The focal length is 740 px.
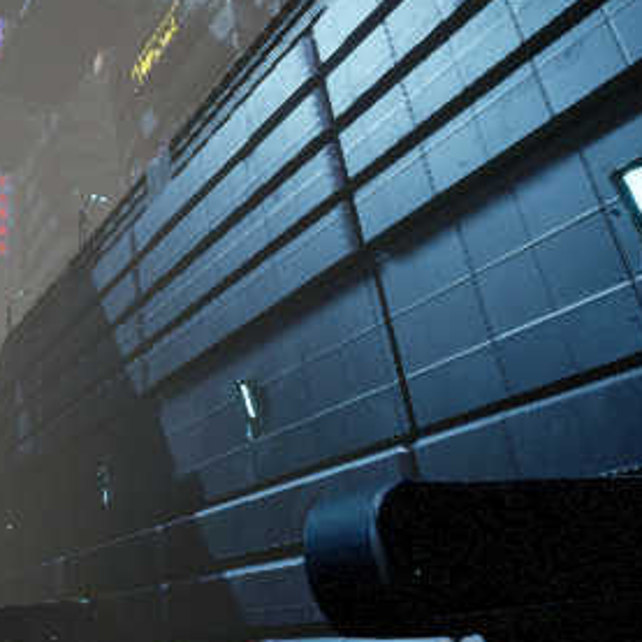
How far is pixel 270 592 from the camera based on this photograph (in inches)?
407

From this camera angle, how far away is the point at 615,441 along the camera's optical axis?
6.95 metres

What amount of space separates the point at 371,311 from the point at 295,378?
5.62 ft

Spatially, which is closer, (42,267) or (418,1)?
(418,1)

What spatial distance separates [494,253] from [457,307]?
706 mm

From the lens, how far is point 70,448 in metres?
16.9

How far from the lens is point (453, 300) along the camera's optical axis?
8613 millimetres

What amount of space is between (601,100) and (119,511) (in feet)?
37.3

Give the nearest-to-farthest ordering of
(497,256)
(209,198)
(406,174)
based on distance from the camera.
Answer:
(497,256)
(406,174)
(209,198)

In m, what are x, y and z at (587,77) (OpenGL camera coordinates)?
(2.33, 2.25, -7.34)

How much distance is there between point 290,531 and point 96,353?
24.5 ft

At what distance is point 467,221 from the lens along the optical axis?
336 inches

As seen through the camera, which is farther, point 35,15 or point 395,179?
point 35,15

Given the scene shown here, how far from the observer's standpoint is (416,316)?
29.5ft

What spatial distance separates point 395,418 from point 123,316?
25.1 ft

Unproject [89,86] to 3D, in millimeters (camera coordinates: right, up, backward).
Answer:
(-19036, 19412, -57612)

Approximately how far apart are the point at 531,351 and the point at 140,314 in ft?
27.9

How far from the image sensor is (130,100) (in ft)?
142

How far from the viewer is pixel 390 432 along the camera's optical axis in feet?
30.1

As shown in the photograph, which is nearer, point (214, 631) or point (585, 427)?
point (585, 427)

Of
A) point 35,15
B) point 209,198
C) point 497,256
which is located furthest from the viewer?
point 35,15

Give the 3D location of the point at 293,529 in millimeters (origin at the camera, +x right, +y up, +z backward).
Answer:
(-444, -2696, -10067)

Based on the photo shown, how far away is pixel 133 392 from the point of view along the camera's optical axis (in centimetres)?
1411
